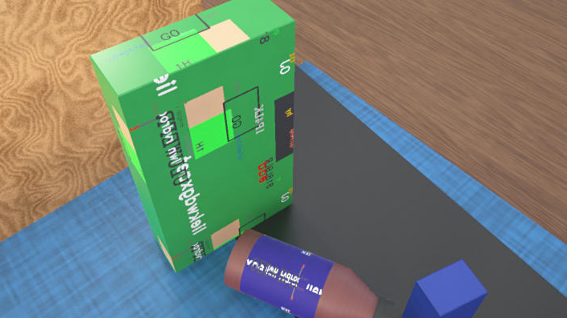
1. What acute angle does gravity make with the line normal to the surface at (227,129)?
About 90 deg.
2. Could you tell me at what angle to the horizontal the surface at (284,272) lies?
About 19 deg.
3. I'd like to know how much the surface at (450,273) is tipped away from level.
About 0 deg.
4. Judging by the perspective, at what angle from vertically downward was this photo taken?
About 39 deg.
